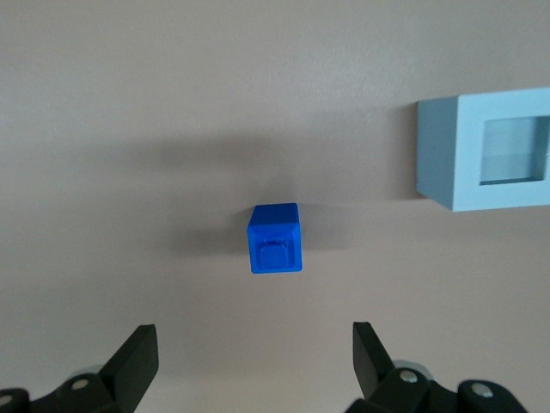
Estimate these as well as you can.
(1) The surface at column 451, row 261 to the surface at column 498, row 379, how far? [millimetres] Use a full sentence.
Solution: The surface at column 451, row 261 and the surface at column 498, row 379 sit about 173 millimetres from each other.
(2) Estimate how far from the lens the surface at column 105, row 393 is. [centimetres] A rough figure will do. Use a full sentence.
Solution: The range from the camera to the surface at column 105, row 393 is 10 centimetres.
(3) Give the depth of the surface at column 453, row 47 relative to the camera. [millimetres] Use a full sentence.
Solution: Seen from the camera, the surface at column 453, row 47 lies at a depth of 306 millimetres.
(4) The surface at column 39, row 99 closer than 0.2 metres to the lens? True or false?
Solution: false
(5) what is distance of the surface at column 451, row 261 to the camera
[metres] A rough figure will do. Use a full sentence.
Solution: The surface at column 451, row 261 is at a depth of 0.36 metres.
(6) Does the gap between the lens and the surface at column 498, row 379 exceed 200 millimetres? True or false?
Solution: true
